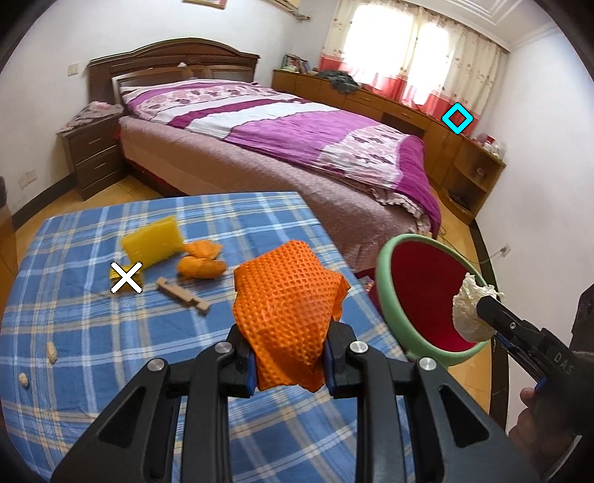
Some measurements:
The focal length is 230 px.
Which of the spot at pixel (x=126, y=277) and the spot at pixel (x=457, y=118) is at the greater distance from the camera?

the spot at pixel (x=457, y=118)

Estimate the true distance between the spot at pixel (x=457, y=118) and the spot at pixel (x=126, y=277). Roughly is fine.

140in

